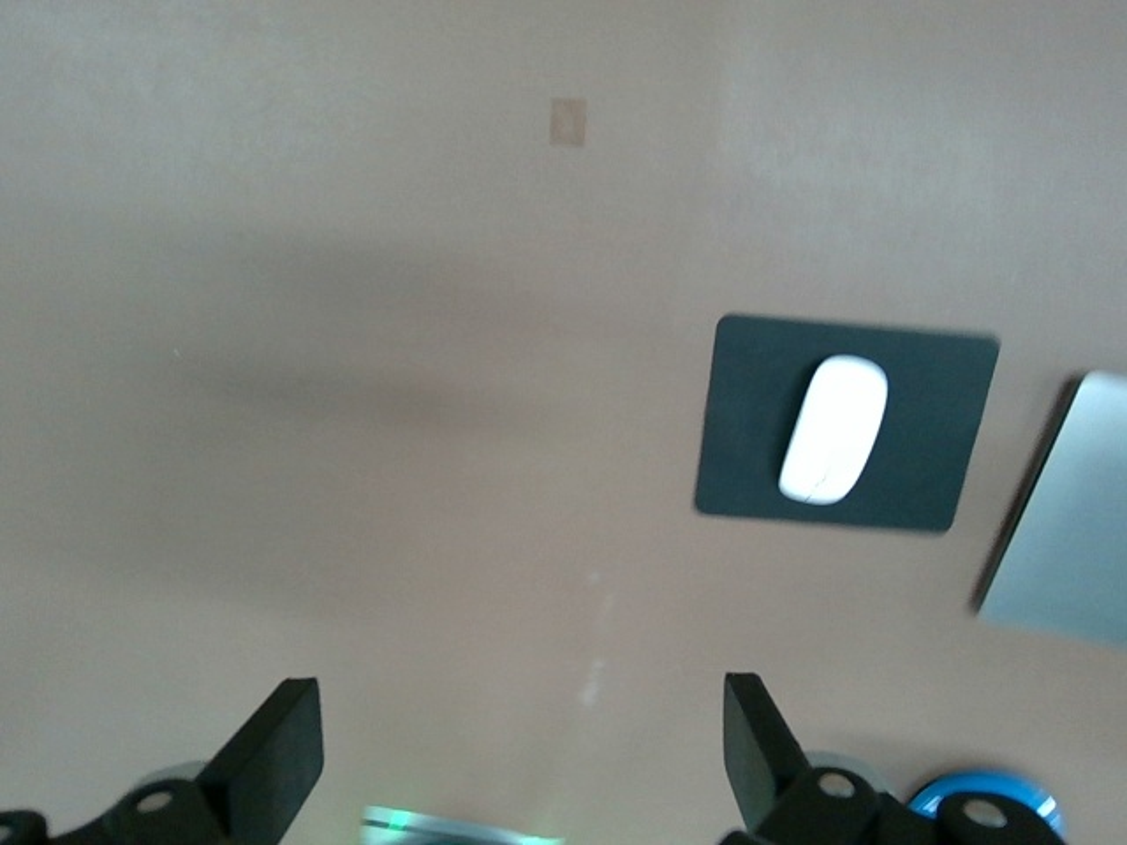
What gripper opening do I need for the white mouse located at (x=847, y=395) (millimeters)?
59 millimeters

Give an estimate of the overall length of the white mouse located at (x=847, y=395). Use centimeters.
11.5 centimeters

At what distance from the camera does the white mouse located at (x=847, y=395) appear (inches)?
19.4 inches

